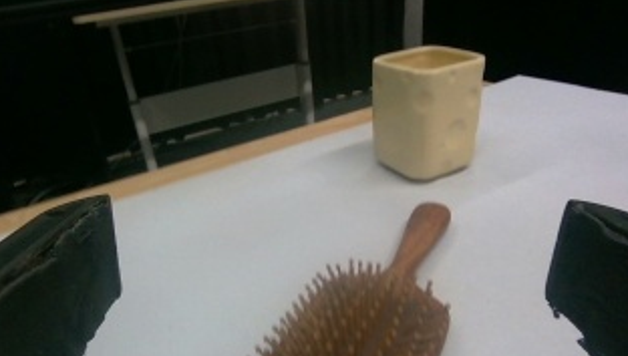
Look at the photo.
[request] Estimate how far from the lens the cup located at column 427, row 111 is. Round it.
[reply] about 40 centimetres
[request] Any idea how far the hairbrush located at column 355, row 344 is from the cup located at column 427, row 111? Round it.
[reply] about 24 centimetres
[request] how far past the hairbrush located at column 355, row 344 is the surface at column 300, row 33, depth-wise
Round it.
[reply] about 167 centimetres
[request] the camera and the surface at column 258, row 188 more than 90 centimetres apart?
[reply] no
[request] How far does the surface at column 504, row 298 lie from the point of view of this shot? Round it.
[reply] about 29 centimetres
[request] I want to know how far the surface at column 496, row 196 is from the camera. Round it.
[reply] about 41 centimetres
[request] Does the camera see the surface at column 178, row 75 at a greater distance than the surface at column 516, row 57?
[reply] yes
